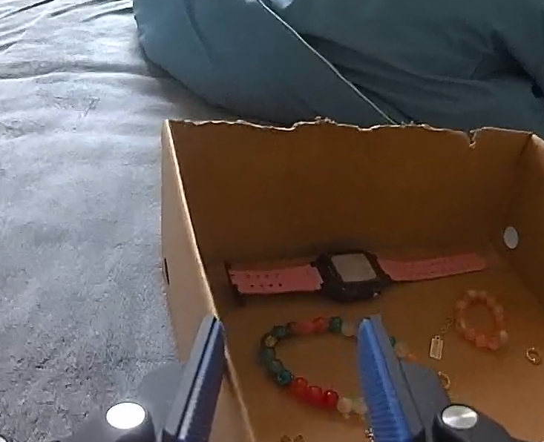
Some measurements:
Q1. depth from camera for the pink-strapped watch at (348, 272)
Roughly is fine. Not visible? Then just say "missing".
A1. 31 centimetres

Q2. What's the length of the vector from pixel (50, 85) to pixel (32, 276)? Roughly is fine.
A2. 33 centimetres

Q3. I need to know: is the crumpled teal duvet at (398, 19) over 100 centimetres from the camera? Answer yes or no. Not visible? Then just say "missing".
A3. No

